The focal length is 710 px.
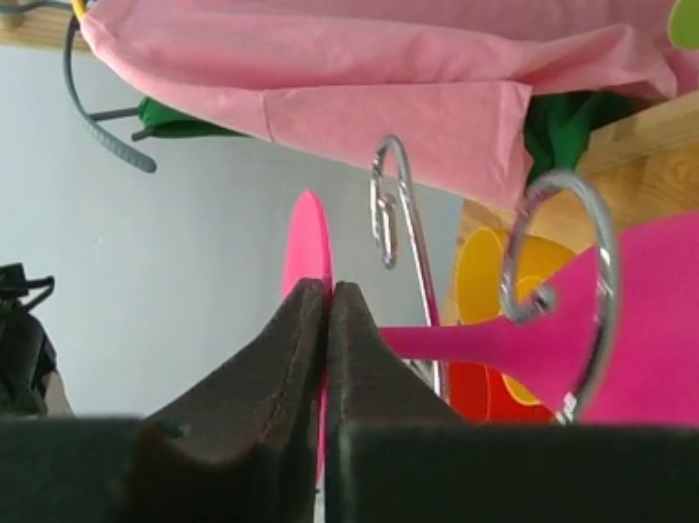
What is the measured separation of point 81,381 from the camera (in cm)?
99.0

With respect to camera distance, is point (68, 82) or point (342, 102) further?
point (68, 82)

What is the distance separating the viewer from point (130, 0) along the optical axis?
49.9 cm

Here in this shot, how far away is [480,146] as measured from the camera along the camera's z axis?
0.487 meters

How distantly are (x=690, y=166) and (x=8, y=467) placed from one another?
60.7 cm

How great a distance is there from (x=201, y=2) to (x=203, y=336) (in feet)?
1.906

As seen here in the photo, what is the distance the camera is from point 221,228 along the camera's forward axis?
38.35 inches

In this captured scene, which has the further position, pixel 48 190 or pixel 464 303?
pixel 48 190

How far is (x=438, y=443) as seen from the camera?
3.3 centimetres

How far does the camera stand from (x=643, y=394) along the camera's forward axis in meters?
0.138

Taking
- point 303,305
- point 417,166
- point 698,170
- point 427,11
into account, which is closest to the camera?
point 303,305

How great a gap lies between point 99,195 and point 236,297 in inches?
9.10

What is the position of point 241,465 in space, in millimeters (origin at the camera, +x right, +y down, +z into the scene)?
(-6, 12, 44)

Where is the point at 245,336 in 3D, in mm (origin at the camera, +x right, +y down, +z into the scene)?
(-148, 105, 1028)

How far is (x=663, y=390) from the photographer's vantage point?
0.449 feet

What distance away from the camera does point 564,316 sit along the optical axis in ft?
0.485

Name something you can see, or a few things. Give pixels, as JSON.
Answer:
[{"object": "pink shirt", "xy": [329, 8]}]

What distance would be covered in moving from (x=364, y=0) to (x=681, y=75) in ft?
0.874
